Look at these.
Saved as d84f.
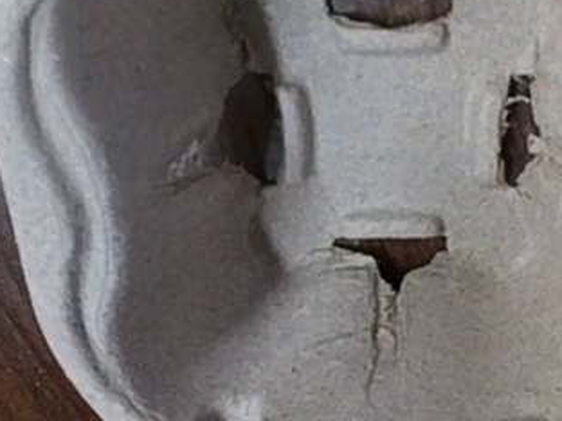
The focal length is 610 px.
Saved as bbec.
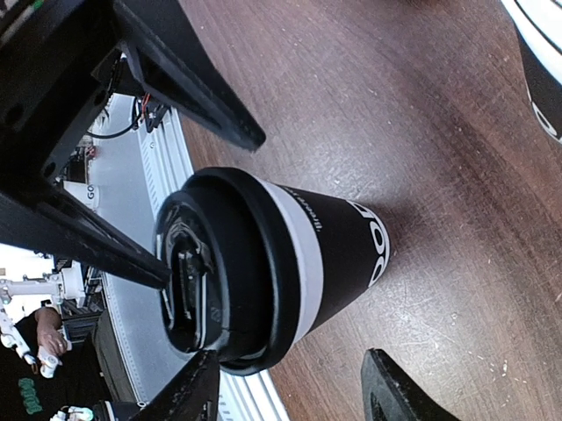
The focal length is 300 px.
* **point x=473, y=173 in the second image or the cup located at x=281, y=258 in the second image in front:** cup located at x=281, y=258 in the second image
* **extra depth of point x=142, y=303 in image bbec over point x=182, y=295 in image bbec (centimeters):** 35.4
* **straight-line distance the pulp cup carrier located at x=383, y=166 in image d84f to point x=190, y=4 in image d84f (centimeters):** 4.6
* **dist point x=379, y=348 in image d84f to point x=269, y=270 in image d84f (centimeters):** 2.8
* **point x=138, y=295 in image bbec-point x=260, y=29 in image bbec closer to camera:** point x=260, y=29 in image bbec
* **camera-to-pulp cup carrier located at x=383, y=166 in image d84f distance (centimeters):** 11.2
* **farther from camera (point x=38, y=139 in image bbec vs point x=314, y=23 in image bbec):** point x=314, y=23 in image bbec
